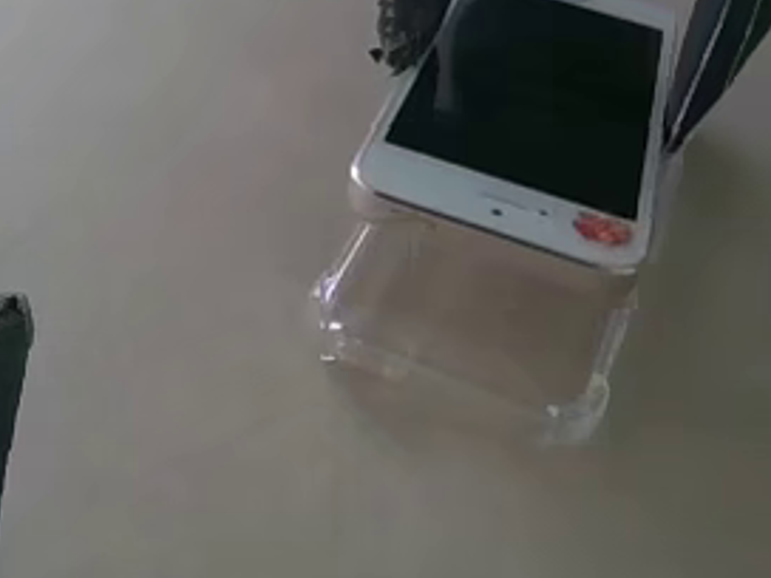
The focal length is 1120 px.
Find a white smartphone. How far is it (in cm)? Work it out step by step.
Pixel: (520, 134)
Edges: (416, 69), (659, 146)
Size in pixels = sqrt((659 - 416)^2 + (146 - 69)^2) = 255 px
Physical size: about 5.4 cm
Distance = focal length * physical size / size in pixels = 1120 * 5.4 / 255 = 23.7 cm
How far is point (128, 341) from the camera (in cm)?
21.3
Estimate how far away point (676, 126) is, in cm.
24.2
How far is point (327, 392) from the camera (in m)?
0.208
